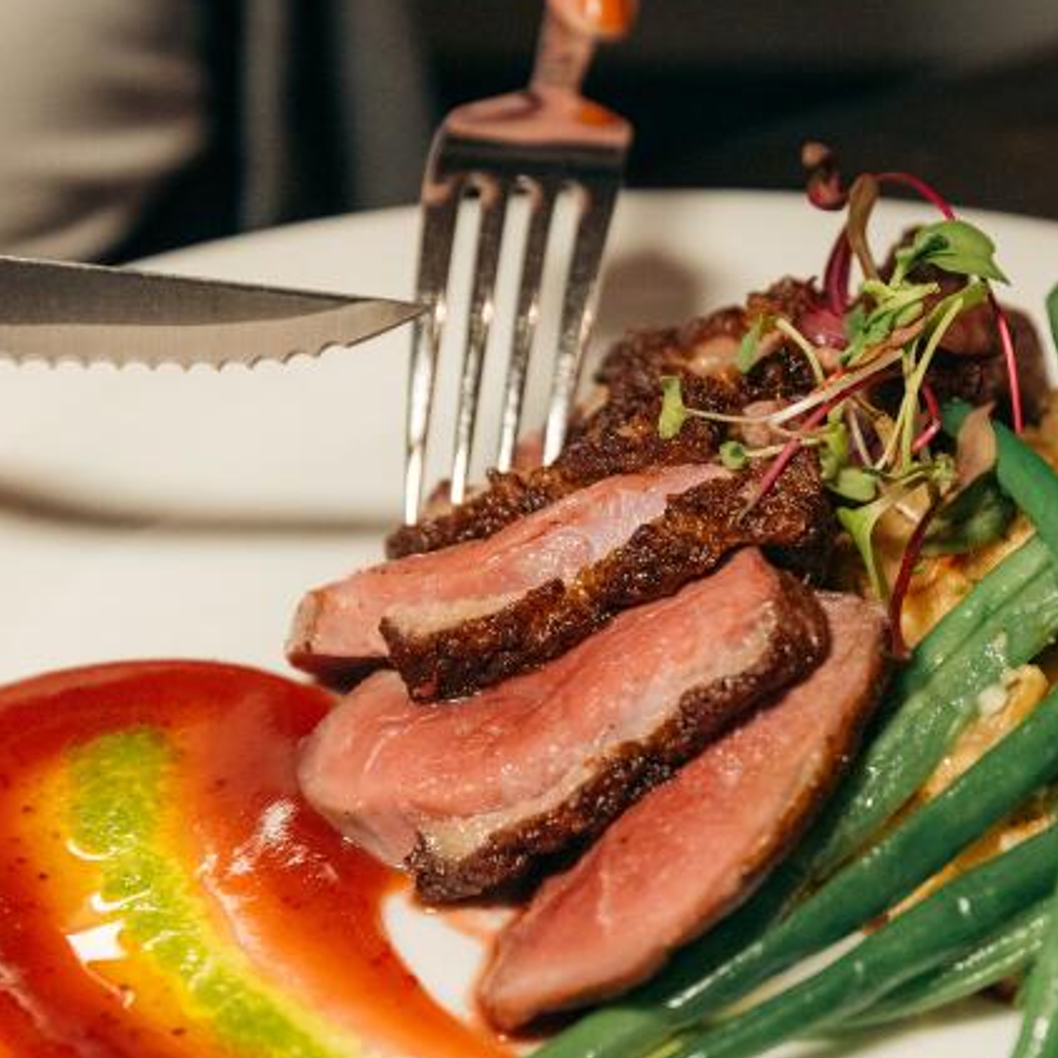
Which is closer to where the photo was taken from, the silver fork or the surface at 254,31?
The silver fork is closer.
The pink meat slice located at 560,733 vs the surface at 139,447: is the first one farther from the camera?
no
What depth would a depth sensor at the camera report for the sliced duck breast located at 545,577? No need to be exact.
36 cm.
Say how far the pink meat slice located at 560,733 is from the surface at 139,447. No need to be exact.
9 cm
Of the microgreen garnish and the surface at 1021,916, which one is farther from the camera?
That would be the microgreen garnish.
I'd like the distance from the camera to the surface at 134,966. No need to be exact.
About 33 cm.
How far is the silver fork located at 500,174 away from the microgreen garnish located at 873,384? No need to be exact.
7 cm
